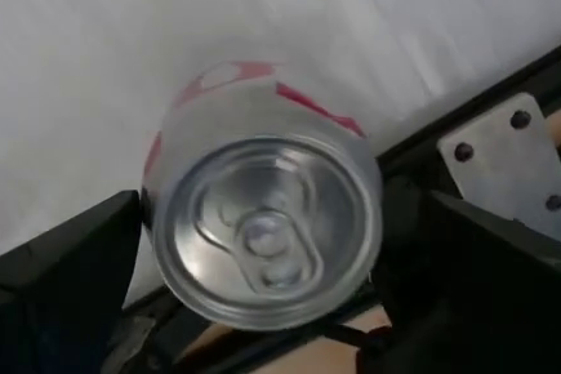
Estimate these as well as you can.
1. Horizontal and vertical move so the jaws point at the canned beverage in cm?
0.6 centimetres to the left, then 1.1 centimetres up.
